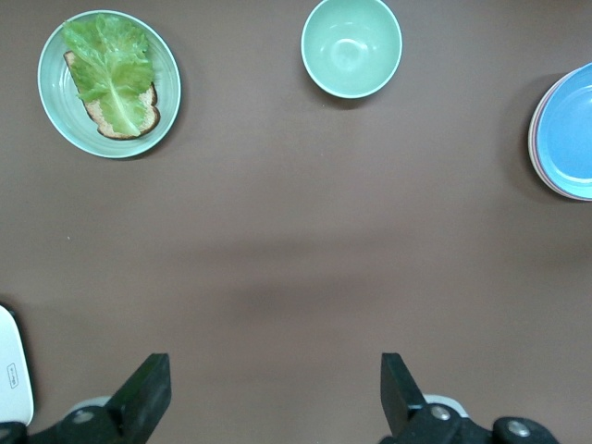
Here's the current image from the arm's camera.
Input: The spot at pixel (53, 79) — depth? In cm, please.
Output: 51.1 cm
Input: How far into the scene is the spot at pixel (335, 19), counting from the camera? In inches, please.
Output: 19.4 in
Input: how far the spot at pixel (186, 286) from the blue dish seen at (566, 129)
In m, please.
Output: 0.635 m
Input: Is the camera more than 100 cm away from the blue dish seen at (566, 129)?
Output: no
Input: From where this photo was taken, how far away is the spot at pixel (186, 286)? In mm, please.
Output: 578 mm
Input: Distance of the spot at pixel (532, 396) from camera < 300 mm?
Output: no
